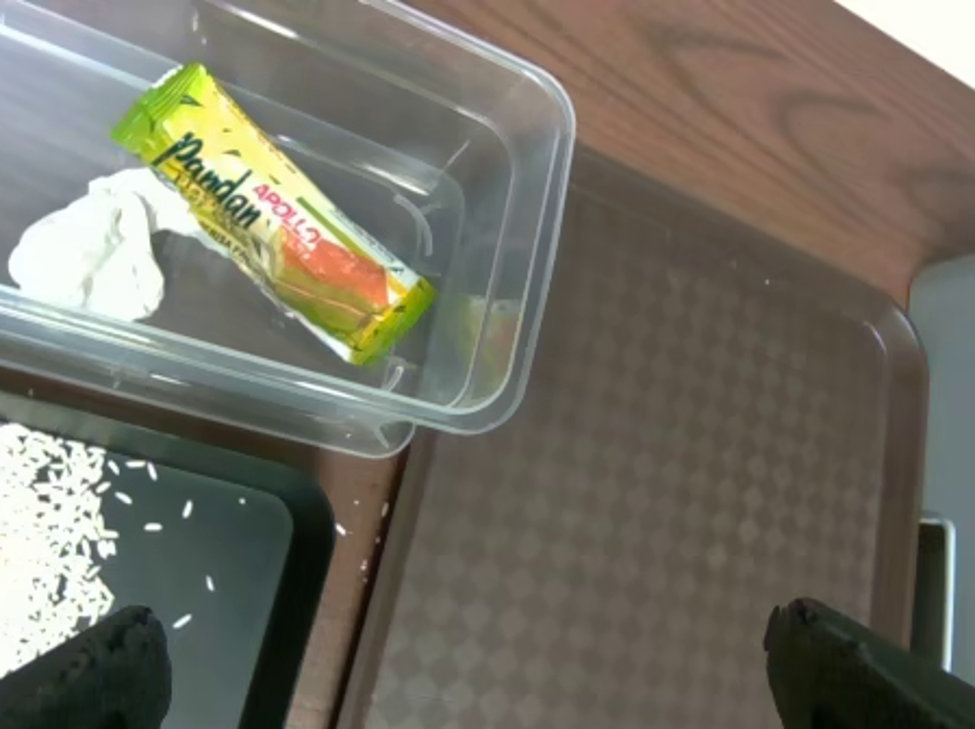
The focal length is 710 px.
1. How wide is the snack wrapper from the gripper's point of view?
About 4.4 cm.
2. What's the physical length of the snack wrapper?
About 13.3 cm.
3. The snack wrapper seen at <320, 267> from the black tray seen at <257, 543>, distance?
About 11.7 cm.
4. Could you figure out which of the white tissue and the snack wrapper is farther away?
The snack wrapper.
